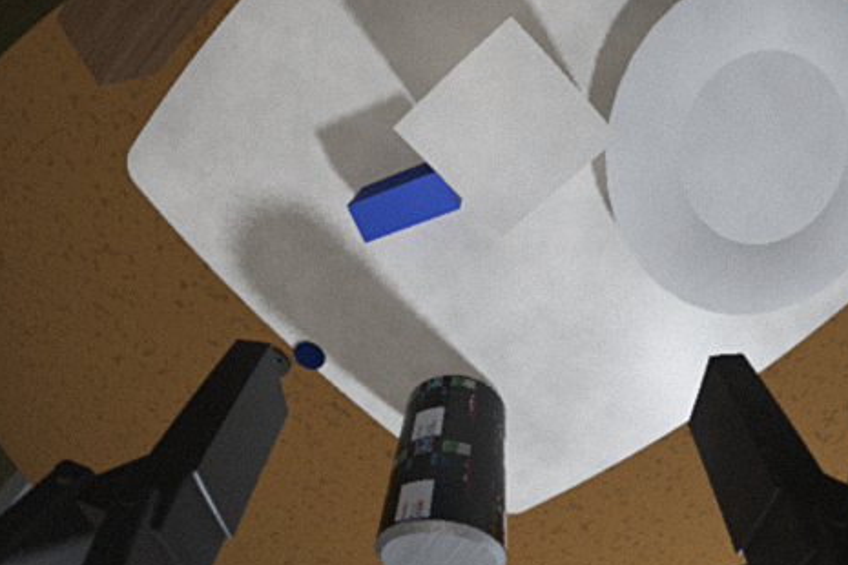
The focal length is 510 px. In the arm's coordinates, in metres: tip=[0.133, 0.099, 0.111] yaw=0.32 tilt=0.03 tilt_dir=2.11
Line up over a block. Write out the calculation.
Block: at (402, 201)
Going straight down, the gripper lands at: (495, 210)
Gap right in the picture ≈ -0.045 m
Gap up in the picture ≈ -0.008 m
Picture right, in the arm's axes = (cos(yaw), sin(yaw)) = (cos(0.32), sin(0.32)) = (0.949, 0.315)
Picture up, in the arm's axes = (-sin(yaw), cos(yaw)) = (-0.315, 0.949)
Move = gap right × picture right + gap up × picture up = -0.045 × (0.949, 0.315) + (-0.008) × (-0.315, 0.949) = (-0.040, -0.022) m
New position = tip + move = (0.133, 0.099) + (-0.040, -0.022) = (0.093, 0.077) m
Distance to move = √((-0.040)² + (-0.022)²) = 0.046 m
Already lined up (within 0.02 m)? 0.046 ≥ 0.02, so no
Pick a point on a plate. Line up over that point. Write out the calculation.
Plate: at (755, 143)
Going straight down, the gripper lands at: (495, 210)
Gap right in the picture ≈ 0.142 m
Gap up in the picture ≈ 0.022 m
Picture right, in the arm's axes = (cos(yaw), sin(yaw)) = (cos(0.32), sin(0.32)) = (0.949, 0.315)
Picture up, in the arm's axes = (-sin(yaw), cos(yaw)) = (-0.315, 0.949)
Move = gap right × picture right + gap up × picture up = 0.142 × (0.949, 0.315) + 0.022 × (-0.315, 0.949) = (0.128, 0.066) m
New position = tip + move = (0.133, 0.099) + (0.128, 0.066) = (0.261, 0.165) m
Distance to move = √(0.128² + 0.066²) = 0.144 m
Already lined up (within 0.02 m)? 0.144 ≥ 0.02, so no
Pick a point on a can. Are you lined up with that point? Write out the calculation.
Can: at (447, 487)
Going straight down, the gripper lands at: (495, 210)
Gap right in the picture ≈ -0.020 m
Gap up in the picture ≈ -0.130 m
Picture right, in the arm's axes = (cos(yaw), sin(yaw)) = (cos(0.32), sin(0.32)) = (0.949, 0.315)
Picture up, in the arm's axes = (-sin(yaw), cos(yaw)) = (-0.315, 0.949)
Move = gap right × picture right + gap up × picture up = -0.020 × (0.949, 0.315) + (-0.130) × (-0.315, 0.949) = (0.022, -0.130) m
New position = tip + move = (0.133, 0.099) + (0.022, -0.130) = (0.155, -0.031) m
Distance to move = √(0.022² + (-0.130)²) = 0.132 m
Lined up (within 0.02 m)? 0.132 ≥ 0.02, so no
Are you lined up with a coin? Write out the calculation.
Coin: at (309, 356)
Going straight down, the gripper lands at: (495, 210)
Gap right in the picture ≈ -0.120 m
Gap up in the picture ≈ -0.126 m
Picture right, in the arm's axes = (cos(yaw), sin(yaw)) = (cos(0.32), sin(0.32)) = (0.949, 0.315)
Picture up, in the arm's axes = (-sin(yaw), cos(yaw)) = (-0.315, 0.949)
Move = gap right × picture right + gap up × picture up = -0.120 × (0.949, 0.315) + (-0.126) × (-0.315, 0.949) = (-0.074, -0.157) m
New position = tip + move = (0.133, 0.099) + (-0.074, -0.157) = (0.059, -0.058) m
Distance to move = √((-0.074)² + (-0.157)²) = 0.174 m
Lined up (within 0.02 m)? 0.174 ≥ 0.02, so no
